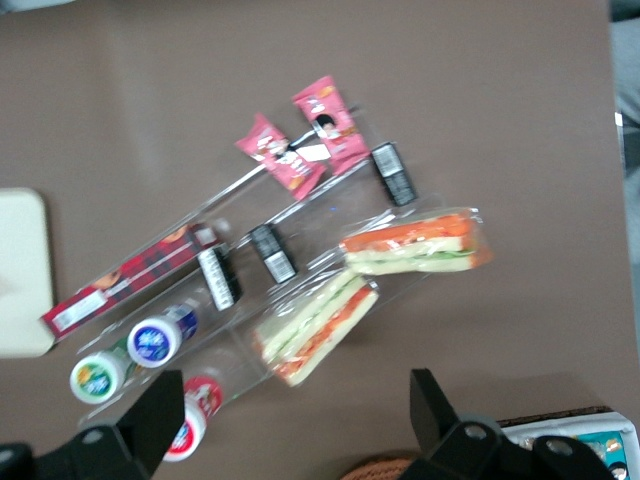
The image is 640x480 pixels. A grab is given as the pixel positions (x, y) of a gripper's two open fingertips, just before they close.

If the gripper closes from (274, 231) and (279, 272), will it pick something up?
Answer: No

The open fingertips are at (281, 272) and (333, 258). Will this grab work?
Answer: No

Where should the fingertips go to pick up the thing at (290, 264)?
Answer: [[259, 262], [294, 241]]

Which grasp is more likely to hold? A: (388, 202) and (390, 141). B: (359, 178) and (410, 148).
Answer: B

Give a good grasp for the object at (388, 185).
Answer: [[372, 185], [410, 168]]

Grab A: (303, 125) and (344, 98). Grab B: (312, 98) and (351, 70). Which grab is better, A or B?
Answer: A

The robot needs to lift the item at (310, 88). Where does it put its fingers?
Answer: [[312, 140], [355, 116]]

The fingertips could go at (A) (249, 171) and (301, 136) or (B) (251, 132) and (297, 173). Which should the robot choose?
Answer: A

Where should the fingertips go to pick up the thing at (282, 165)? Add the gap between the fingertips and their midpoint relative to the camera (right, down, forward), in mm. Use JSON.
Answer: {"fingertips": [[267, 178], [297, 139]], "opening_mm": 70, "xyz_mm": [-60, -116, 549]}

